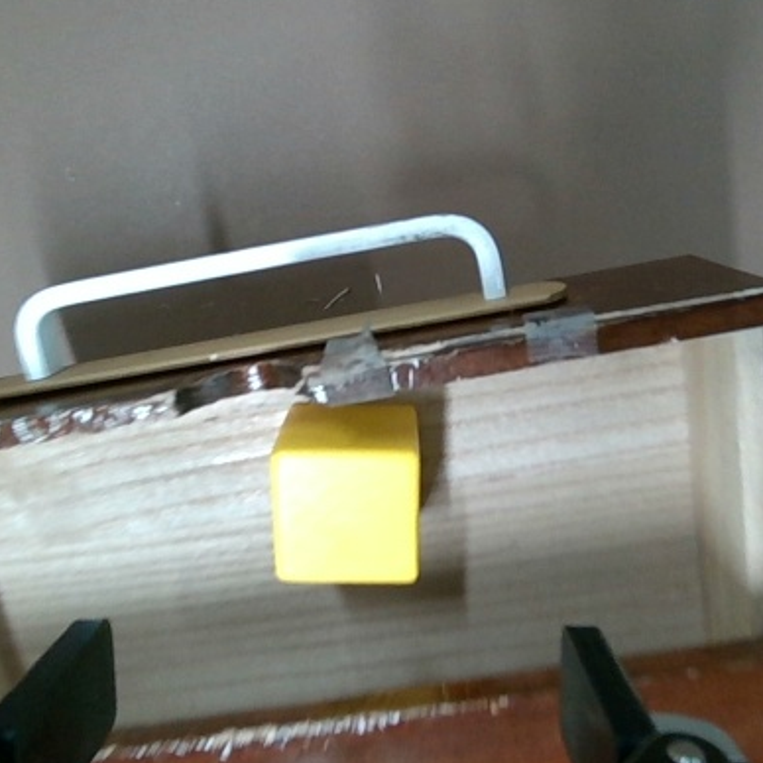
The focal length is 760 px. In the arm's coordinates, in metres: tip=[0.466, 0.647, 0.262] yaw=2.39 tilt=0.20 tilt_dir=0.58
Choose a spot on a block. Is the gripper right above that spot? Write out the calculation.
Block: pixel (343, 461)
Where the gripper would land: (370, 470)
Gap right in the image ≈ -0.008 m
Gap up in the image ≈ 0.003 m
Image right, in the arm's axes = (cos(yaw), sin(yaw)) = (cos(2.39), sin(2.39)) = (-0.731, 0.683)
Image up, in the arm's axes = (-sin(yaw), cos(yaw)) = (-0.683, -0.731)
Move = gap right × image right + gap up × image up = -0.008 × (-0.731, 0.683) + 0.003 × (-0.683, -0.731) = (0.004, -0.008) m
Target = tip + move = (0.466, 0.647) + (0.004, -0.008) = (0.470, 0.639) m
Length of the move = √(0.004² + (-0.008)²) = 0.009 m
Lined up (within 0.02 m)? 0.009 < 0.02, so yes
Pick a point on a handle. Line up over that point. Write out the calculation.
Handle: pixel (38, 343)
Where the gripper would land: (370, 470)
Gap right in the image ≈ -0.113 m
Gap up in the image ≈ 0.037 m
Image right, in the arm's axes = (cos(yaw), sin(yaw)) = (cos(2.39), sin(2.39)) = (-0.731, 0.683)
Image up, in the arm's axes = (-sin(yaw), cos(yaw)) = (-0.683, -0.731)
Move = gap right × image right + gap up × image up = -0.113 × (-0.731, 0.683) + 0.037 × (-0.683, -0.731) = (0.057, -0.104) m
Target = tip + move = (0.466, 0.647) + (0.057, -0.104) = (0.523, 0.543) m
Length of the move = √(0.057² + (-0.104)²) = 0.119 m
Lined up to begin with (within 0.02 m)? 0.119 ≥ 0.02, so no
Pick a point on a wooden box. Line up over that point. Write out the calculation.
Wooden box: pixel (596, 433)
Where the gripper would land: (370, 470)
Gap right in the image ≈ 0.084 m
Gap up in the image ≈ -0.008 m (measured in the arm's xy plane; from this camera angle, the point appears above the landing spot)
Image right, in the arm's axes = (cos(yaw), sin(yaw)) = (cos(2.39), sin(2.39)) = (-0.731, 0.683)
Image up, in the arm's axes = (-sin(yaw), cos(yaw)) = (-0.683, -0.731)
Move = gap right × image right + gap up × image up = 0.084 × (-0.731, 0.683) + (-0.008) × (-0.683, -0.731) = (-0.056, 0.063) m
Target = tip + move = (0.466, 0.647) + (-0.056, 0.063) = (0.410, 0.710) m
Length of the move = √((-0.056)² + 0.063²) = 0.084 m
Lined up to begin with (within 0.02 m)? 0.084 ≥ 0.02, so no
